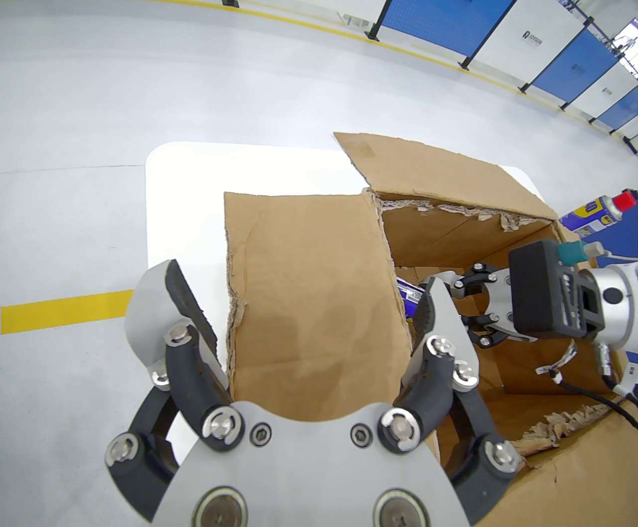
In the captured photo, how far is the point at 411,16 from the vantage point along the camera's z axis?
7.264 ft

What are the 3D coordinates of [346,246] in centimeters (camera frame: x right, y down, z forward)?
(2.6, -1.5, 17.1)

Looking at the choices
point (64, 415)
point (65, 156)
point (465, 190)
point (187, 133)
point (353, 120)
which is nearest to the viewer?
point (465, 190)

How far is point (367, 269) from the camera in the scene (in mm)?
167

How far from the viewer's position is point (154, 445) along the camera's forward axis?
0.225ft

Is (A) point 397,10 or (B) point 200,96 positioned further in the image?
(A) point 397,10

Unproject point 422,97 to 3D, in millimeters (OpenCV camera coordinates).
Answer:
(1034, -1553, 2101)

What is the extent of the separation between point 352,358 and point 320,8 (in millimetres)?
3172

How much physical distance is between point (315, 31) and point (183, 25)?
115.1 cm

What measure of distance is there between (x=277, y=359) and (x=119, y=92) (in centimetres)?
175.7

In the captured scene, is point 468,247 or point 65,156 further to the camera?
point 65,156

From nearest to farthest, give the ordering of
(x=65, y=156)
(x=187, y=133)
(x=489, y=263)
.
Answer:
(x=489, y=263) → (x=65, y=156) → (x=187, y=133)

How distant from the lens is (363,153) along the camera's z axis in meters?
0.223

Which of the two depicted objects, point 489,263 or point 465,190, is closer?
point 465,190

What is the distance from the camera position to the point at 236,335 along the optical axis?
5.25 inches

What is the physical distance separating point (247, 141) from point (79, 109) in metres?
0.840

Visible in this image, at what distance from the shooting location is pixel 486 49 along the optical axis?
2633 millimetres

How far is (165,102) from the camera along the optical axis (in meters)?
1.252

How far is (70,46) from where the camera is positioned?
1206mm

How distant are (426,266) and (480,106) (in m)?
3.136

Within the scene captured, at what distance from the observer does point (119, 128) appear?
1109 mm

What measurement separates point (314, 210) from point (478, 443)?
15.3cm

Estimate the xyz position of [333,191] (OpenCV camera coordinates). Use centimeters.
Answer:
(4.2, -13.0, 40.6)
